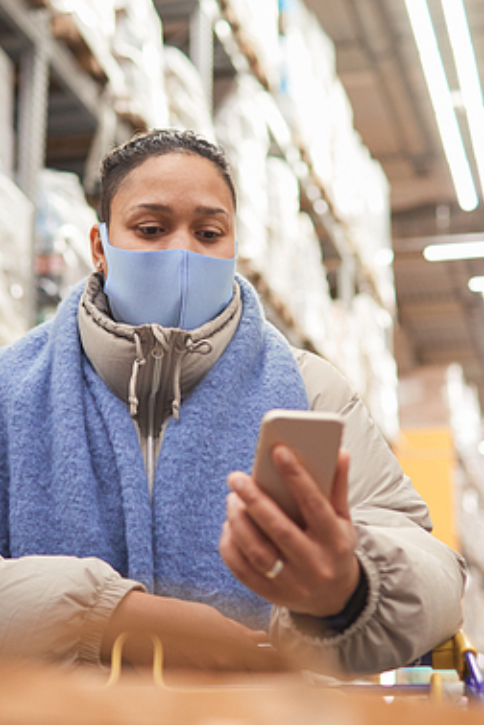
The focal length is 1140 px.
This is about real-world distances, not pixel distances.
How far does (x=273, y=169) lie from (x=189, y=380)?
14.5 ft

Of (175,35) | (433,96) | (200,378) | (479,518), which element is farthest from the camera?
(479,518)

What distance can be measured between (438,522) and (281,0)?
641 centimetres

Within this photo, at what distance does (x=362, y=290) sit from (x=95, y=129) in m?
4.18

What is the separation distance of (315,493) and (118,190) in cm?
113

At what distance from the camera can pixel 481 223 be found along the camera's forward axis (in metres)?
14.7

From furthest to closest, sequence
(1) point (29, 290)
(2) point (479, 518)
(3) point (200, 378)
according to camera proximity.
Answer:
(2) point (479, 518) → (1) point (29, 290) → (3) point (200, 378)

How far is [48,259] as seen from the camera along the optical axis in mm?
4064

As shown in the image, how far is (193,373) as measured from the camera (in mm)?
2125

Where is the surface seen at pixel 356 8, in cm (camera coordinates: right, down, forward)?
(109, -337, 1079)

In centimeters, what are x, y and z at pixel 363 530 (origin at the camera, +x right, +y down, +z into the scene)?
(17, 23, 160)

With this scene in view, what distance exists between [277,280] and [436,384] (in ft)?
22.9

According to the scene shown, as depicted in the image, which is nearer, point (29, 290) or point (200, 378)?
point (200, 378)

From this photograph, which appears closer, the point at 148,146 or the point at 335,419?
the point at 335,419

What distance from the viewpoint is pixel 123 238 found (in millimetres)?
2189

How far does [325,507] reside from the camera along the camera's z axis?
4.34ft

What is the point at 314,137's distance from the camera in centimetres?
731

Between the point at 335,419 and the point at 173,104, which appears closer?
the point at 335,419

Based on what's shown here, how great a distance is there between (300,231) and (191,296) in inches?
190

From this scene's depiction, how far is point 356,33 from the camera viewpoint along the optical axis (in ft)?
36.8

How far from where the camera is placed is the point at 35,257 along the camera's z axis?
401cm

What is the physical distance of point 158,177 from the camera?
219 centimetres

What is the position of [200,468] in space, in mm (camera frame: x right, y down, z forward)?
(-74, 188, 2026)
